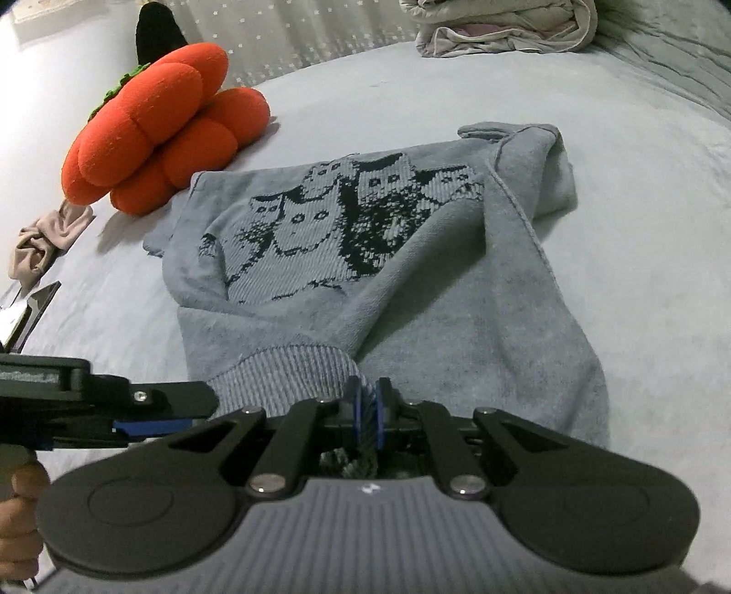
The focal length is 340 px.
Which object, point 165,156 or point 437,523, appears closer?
point 437,523

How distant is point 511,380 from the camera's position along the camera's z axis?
5.50 inches

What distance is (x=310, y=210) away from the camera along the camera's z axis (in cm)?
27.5

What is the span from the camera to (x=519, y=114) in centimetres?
32.8

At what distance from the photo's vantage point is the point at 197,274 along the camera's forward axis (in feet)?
0.802

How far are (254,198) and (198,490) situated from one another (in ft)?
1.021

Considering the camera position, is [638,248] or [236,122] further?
[236,122]

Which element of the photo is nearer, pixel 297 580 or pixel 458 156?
pixel 297 580

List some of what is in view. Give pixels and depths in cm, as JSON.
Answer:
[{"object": "bed", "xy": [617, 192], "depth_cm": 20.3}, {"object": "grey cat sweater", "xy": [366, 256], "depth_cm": 22.0}]

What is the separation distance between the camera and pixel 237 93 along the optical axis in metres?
0.476

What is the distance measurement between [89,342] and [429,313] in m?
0.362

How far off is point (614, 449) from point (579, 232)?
141 mm

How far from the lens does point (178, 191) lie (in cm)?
45.5

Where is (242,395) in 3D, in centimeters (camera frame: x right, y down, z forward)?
(-5.6, 4.1, 13.8)

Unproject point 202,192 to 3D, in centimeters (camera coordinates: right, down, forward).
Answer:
(-18.0, -11.8, 32.1)

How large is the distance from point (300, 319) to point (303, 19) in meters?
2.309

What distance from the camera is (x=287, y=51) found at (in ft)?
5.714

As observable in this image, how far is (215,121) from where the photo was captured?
0.444 m
